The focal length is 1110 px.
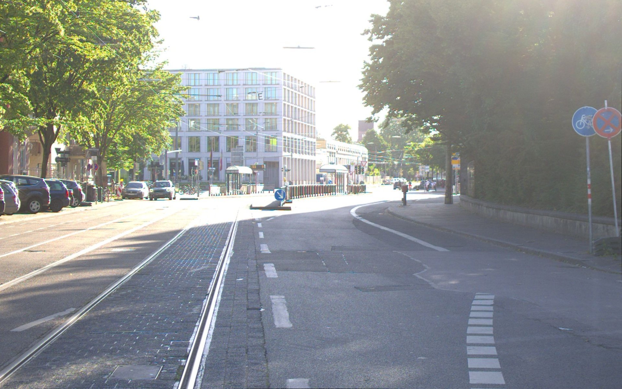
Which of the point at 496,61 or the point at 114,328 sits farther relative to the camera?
the point at 496,61

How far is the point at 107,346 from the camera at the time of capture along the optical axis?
1001 cm

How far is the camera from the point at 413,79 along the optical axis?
162ft

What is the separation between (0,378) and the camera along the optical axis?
8379 mm

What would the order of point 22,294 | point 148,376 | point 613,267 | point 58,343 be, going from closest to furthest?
point 148,376, point 58,343, point 22,294, point 613,267

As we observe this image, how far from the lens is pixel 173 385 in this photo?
811 cm

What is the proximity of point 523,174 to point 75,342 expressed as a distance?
98.0ft

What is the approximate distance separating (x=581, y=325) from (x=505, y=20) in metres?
21.8

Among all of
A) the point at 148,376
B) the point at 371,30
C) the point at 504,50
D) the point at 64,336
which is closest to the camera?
the point at 148,376

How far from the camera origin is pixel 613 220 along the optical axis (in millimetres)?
26097

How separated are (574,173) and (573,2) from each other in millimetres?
6127

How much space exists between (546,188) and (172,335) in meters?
26.7

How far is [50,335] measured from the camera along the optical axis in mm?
10751

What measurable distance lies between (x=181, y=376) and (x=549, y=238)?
20.6 m

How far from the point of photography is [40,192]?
50381 mm

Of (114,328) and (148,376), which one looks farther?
(114,328)

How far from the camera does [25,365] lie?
906 centimetres

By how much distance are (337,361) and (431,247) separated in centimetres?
1697

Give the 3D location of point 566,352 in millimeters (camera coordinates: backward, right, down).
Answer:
(-9767, 2263, 1412)

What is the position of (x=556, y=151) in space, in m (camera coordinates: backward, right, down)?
(-31.89, 7.12, -1.12)

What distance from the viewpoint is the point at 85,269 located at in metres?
18.2

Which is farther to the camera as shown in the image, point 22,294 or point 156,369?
point 22,294

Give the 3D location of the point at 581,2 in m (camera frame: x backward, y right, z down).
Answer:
(-27.81, 6.83, -4.68)
